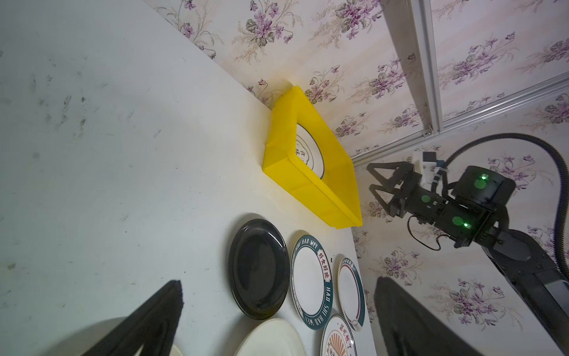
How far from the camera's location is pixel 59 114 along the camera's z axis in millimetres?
213

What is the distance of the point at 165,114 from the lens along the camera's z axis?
31.2 centimetres

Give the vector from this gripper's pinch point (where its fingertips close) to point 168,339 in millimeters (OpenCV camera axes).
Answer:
(-46, 13, -11)

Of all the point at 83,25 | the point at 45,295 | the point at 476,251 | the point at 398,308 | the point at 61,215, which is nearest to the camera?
the point at 398,308

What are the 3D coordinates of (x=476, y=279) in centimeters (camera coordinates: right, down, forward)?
(59.9, 29.8, 61.0)

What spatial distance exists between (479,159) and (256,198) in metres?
0.780

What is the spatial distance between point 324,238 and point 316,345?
241 mm

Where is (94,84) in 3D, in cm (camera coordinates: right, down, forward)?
(-23.2, -10.5, 24.8)

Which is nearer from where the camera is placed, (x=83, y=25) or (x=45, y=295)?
(x=45, y=295)

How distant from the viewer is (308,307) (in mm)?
428

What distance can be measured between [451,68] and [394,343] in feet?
2.451

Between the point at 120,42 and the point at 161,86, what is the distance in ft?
0.231

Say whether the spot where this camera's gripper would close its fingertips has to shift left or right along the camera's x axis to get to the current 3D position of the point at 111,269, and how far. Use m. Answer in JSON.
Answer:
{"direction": "left", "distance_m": 0.176}

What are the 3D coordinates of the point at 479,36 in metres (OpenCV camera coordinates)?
(0.500, -0.326, 0.501)

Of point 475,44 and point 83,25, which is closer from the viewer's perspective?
point 83,25

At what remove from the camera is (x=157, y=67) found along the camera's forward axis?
0.327 meters

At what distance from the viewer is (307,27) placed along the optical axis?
456 mm

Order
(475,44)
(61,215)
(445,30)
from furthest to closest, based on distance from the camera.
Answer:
1. (475,44)
2. (445,30)
3. (61,215)

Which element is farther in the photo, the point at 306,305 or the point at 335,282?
the point at 335,282

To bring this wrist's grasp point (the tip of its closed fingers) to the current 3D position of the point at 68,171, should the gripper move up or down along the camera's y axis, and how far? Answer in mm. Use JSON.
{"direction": "up", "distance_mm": 54}

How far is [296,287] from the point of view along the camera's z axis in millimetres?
416

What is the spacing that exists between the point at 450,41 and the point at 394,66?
0.432 ft

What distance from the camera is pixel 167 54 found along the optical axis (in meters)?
0.351

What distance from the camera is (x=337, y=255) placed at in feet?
2.069

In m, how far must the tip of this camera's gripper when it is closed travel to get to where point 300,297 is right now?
0.374

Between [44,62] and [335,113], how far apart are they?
65.5cm

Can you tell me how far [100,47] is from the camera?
10.51 inches
